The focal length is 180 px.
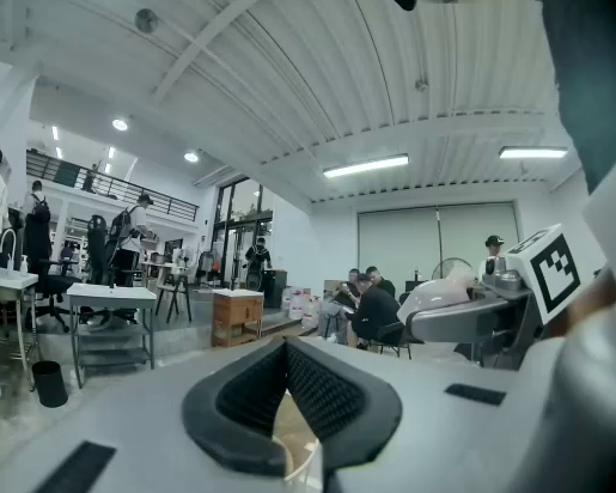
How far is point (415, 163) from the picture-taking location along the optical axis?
264.7 centimetres

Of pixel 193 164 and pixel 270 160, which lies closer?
pixel 270 160

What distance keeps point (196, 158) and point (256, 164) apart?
4813 mm

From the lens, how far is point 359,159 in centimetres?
262.5

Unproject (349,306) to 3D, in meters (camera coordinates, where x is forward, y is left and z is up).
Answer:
(2.880, -0.694, -0.983)

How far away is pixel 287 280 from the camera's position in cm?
443.1

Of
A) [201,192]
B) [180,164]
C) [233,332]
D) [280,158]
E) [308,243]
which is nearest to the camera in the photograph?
[233,332]

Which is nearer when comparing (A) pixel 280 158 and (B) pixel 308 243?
(A) pixel 280 158

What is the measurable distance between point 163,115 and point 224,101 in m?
0.71

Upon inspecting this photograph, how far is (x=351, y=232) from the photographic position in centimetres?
397.8

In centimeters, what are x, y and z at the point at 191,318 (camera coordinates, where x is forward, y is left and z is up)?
(211.2, 159.5, -103.7)

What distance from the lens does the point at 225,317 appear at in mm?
1936

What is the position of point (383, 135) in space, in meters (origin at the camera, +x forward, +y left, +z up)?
(2.011, -0.977, 1.372)

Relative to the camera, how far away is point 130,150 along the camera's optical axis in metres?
4.30

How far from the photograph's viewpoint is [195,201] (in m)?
7.08

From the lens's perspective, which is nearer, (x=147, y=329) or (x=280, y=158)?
(x=147, y=329)

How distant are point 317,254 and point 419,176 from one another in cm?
264.8

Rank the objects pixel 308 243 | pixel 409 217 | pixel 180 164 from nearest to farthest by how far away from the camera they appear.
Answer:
pixel 409 217 → pixel 308 243 → pixel 180 164

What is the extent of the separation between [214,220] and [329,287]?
5395mm

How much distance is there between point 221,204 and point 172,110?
224.00 inches

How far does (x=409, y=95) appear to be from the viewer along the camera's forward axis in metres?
1.43

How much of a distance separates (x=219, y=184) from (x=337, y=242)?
5705 mm

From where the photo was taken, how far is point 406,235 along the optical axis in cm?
363.1
